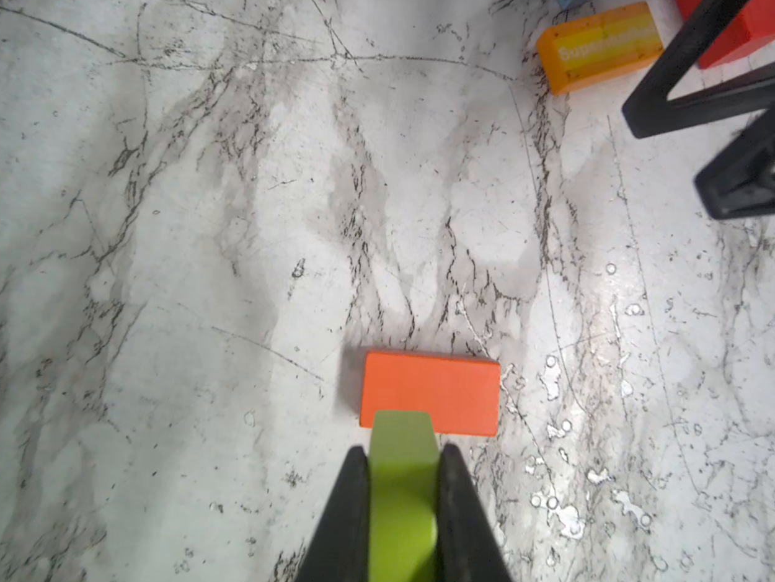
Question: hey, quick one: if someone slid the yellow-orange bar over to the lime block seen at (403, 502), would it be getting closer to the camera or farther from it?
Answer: Closer

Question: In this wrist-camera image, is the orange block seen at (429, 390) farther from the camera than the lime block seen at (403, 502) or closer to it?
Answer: Farther

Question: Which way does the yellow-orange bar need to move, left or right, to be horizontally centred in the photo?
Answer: Left

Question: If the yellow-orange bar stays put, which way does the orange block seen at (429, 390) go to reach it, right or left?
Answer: Right

